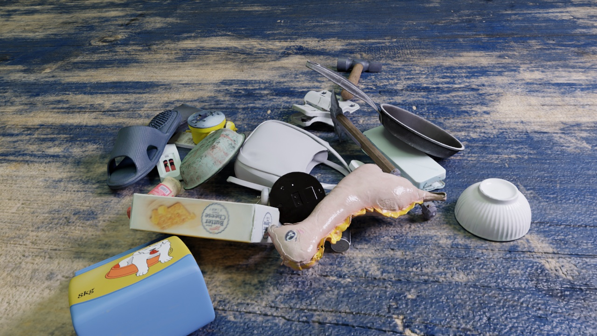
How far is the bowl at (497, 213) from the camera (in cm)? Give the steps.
Opposite edges: (454, 210), (531, 210)
Real size across the line of sight ≈ 12.7 cm
Apparent size = 531 - 454 = 77 px
Focal length ≈ 430 px
Depth = focal length × real size / apparent size = 430 × 12.7 / 77 = 70.9 cm
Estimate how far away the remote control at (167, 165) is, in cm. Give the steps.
Opposite edges: (169, 143), (169, 176)
Real size across the line of sight ≈ 6.9 cm
Apparent size = 176 - 143 = 33 px
Depth = focal length × real size / apparent size = 430 × 6.9 / 33 = 89.9 cm
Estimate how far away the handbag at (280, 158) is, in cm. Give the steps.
Opposite edges: (243, 143), (348, 174)
Real size across the line of sight ≈ 21.2 cm
Apparent size = √((348 - 243)² + (174 - 143)²) = 109 px
Depth = focal length × real size / apparent size = 430 × 21.2 / 109 = 83.6 cm
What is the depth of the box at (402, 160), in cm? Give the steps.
Opposite edges: (368, 129), (443, 187)
Real size across the line of sight ≈ 18.7 cm
Apparent size = √((443 - 368)² + (187 - 129)²) = 95 px
Depth = focal length × real size / apparent size = 430 × 18.7 / 95 = 84.6 cm
